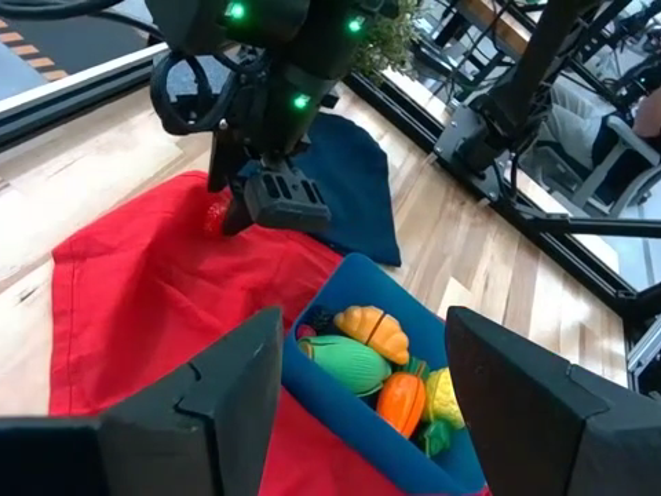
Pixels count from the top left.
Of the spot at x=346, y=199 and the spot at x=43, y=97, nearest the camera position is the spot at x=43, y=97.
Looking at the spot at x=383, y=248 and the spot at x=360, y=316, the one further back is the spot at x=383, y=248.
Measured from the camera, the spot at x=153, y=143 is 44.3 centimetres away.
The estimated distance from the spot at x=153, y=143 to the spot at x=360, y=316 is 26.4 centimetres.
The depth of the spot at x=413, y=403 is 37.8 centimetres.
